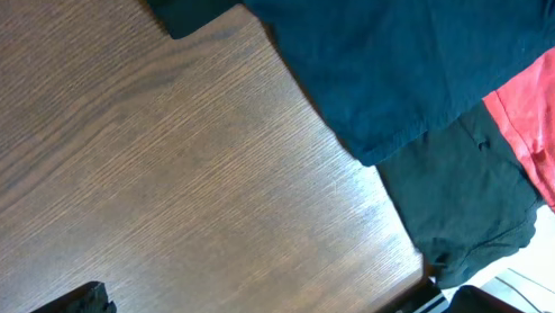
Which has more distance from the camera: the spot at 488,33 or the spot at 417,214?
the spot at 417,214
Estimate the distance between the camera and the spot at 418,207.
The camera is 0.338 meters from the spot at 418,207.
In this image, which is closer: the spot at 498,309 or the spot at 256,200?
The closer one is the spot at 498,309.
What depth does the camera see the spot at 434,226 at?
0.349 meters or so.
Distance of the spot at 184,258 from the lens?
It's 0.309 meters away.
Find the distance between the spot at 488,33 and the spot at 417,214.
Somewhere around 0.164 meters.
